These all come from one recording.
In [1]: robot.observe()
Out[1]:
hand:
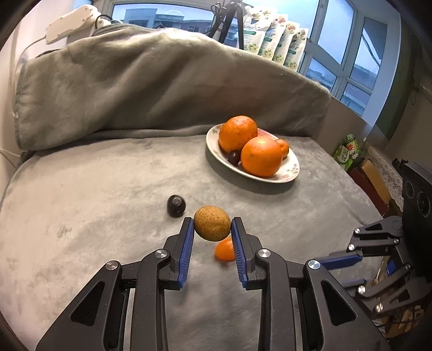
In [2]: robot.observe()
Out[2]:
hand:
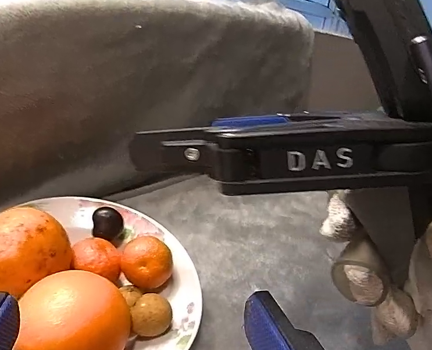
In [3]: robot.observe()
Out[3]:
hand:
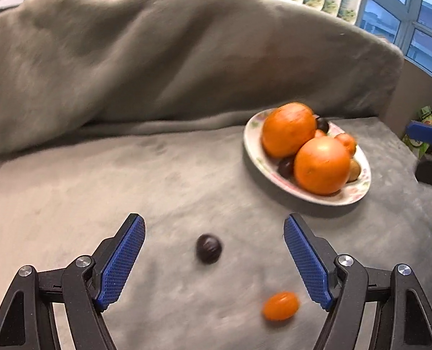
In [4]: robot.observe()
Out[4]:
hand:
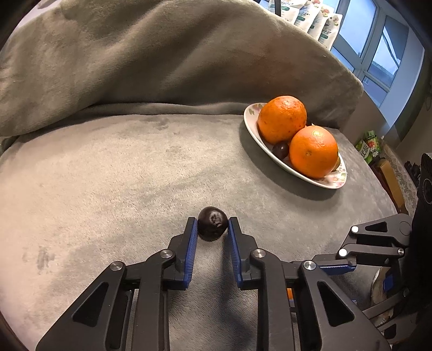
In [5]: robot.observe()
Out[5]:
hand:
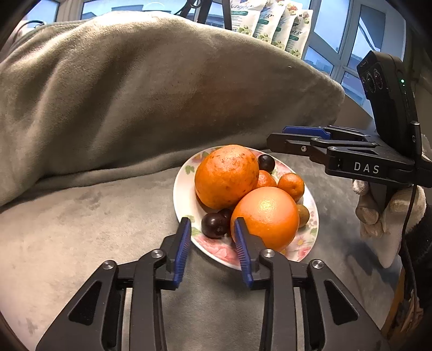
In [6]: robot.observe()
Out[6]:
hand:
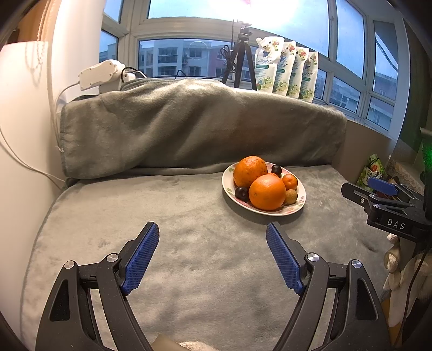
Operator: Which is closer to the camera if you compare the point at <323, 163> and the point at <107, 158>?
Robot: Of the point at <323, 163> and the point at <107, 158>, the shallower in depth is the point at <107, 158>.
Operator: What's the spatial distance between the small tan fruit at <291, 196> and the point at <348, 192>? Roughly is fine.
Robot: Straight-line distance, the small tan fruit at <291, 196> to the point at <348, 192>: 145 millimeters.
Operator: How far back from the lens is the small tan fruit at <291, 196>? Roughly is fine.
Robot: The picture puts the small tan fruit at <291, 196> at a depth of 290 millimeters.
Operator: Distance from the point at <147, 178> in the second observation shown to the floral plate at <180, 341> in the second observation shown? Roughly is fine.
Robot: Measured point to point, the floral plate at <180, 341> in the second observation shown and the point at <147, 178> in the second observation shown are 202 millimeters apart.
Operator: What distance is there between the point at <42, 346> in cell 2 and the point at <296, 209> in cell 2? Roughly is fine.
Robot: Straight-line distance, the point at <42, 346> in cell 2 to the point at <296, 209> in cell 2: 315 millimeters.
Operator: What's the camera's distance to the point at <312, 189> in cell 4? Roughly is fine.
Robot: The picture puts the point at <312, 189> in cell 4 at a depth of 189 millimeters.
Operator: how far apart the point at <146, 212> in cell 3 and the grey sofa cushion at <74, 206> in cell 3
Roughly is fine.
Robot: From the point at <146, 212> in cell 3 to the grey sofa cushion at <74, 206> in cell 3 it is 77 millimeters.
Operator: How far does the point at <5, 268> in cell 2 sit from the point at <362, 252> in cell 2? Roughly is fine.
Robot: The point at <5, 268> in cell 2 lies at a distance from the point at <362, 252> in cell 2 of about 192 millimeters.
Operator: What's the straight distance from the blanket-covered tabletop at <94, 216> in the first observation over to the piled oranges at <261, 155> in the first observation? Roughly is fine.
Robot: The segment joining the blanket-covered tabletop at <94, 216> in the first observation and the piled oranges at <261, 155> in the first observation has a length of 233 millimeters.
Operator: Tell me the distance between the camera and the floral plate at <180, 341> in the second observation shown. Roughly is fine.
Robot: Seen from the camera, the floral plate at <180, 341> in the second observation shown lies at a depth of 206 millimeters.
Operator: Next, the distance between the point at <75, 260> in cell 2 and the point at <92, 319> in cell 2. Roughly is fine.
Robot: A straight line from the point at <75, 260> in cell 2 to the point at <92, 319> in cell 2 would be 75 millimeters long.
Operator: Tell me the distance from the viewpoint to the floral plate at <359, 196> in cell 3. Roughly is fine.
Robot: Looking through the camera, the floral plate at <359, 196> in cell 3 is about 214 millimeters away.
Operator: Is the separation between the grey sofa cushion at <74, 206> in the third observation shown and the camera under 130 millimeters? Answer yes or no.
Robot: no
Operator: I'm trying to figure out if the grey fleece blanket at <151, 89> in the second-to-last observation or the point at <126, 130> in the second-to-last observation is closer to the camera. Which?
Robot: Of the grey fleece blanket at <151, 89> in the second-to-last observation and the point at <126, 130> in the second-to-last observation, the one in front from the camera's view is the grey fleece blanket at <151, 89> in the second-to-last observation.
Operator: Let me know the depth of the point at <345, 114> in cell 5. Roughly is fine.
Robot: The camera is separated from the point at <345, 114> in cell 5 by 389 millimeters.
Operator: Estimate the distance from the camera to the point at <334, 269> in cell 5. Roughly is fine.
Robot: Measured from the camera, the point at <334, 269> in cell 5 is 151 millimeters away.
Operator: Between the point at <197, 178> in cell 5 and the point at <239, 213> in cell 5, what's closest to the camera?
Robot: Measured from the camera, the closer of the point at <197, 178> in cell 5 and the point at <239, 213> in cell 5 is the point at <239, 213> in cell 5.
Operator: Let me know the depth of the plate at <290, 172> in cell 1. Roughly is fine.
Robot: From where the picture was taken, the plate at <290, 172> in cell 1 is about 269 millimeters away.
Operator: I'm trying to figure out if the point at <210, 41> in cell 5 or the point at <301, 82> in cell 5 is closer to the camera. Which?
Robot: Between the point at <210, 41> in cell 5 and the point at <301, 82> in cell 5, the one closer to the camera is the point at <210, 41> in cell 5.
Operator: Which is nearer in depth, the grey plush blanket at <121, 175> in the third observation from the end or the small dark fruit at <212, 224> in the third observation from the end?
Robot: When the grey plush blanket at <121, 175> in the third observation from the end and the small dark fruit at <212, 224> in the third observation from the end are compared by distance to the camera, the closer is the small dark fruit.
